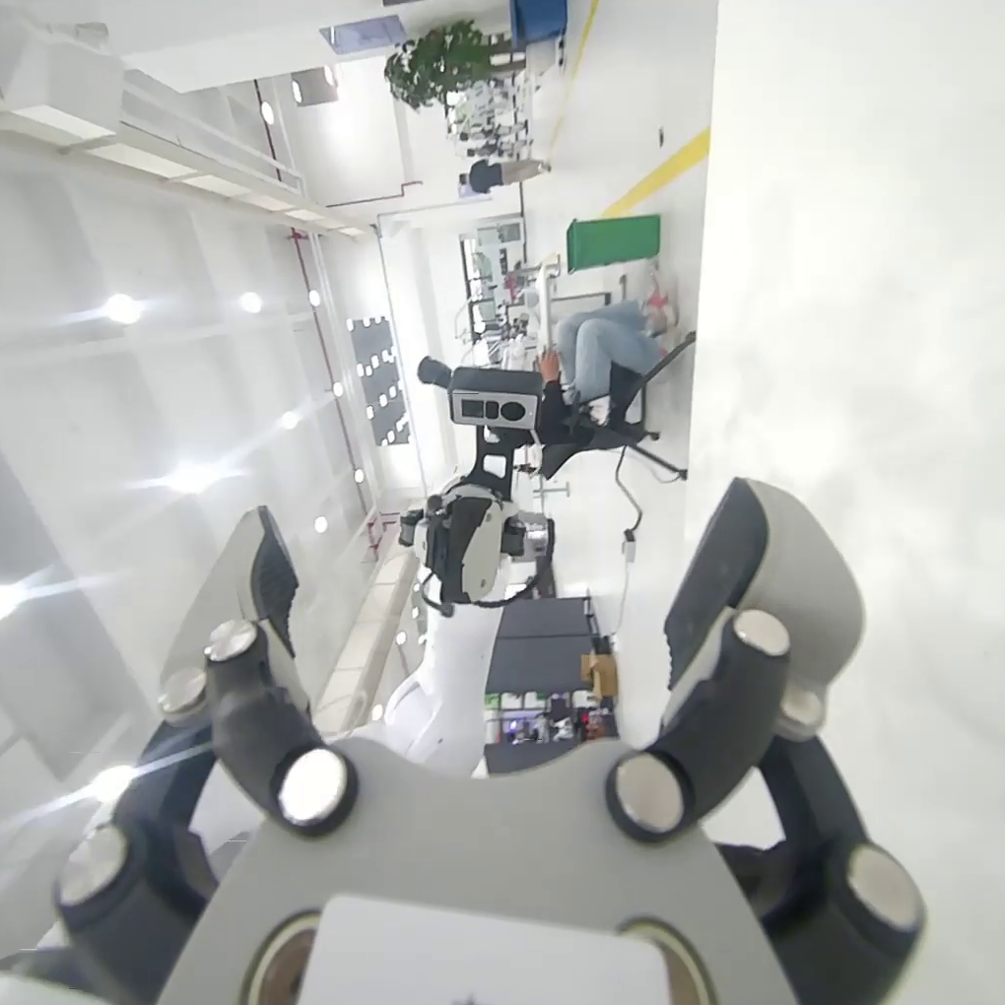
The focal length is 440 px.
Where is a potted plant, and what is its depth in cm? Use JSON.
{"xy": [444, 61], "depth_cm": 431.3}
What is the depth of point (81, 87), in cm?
351.7
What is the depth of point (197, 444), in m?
5.093
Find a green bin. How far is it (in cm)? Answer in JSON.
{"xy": [593, 241], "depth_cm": 237.5}
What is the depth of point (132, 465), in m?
4.426
